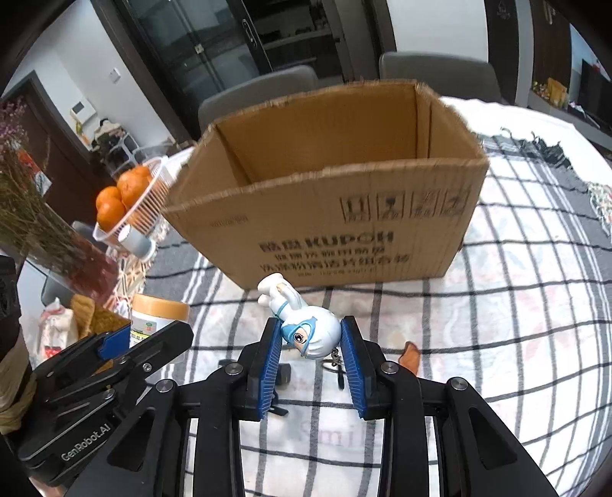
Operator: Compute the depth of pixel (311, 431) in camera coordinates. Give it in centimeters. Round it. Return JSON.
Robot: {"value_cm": 18}
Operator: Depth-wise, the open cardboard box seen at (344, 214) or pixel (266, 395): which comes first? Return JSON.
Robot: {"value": "pixel (266, 395)"}
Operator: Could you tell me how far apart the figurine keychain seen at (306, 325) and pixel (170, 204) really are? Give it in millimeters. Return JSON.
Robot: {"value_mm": 145}
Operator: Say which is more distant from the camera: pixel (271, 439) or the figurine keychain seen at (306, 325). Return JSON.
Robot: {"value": "pixel (271, 439)"}
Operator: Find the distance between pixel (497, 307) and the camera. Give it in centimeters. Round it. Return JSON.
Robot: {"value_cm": 18}
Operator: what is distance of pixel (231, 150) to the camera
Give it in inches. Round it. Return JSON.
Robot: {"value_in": 10}
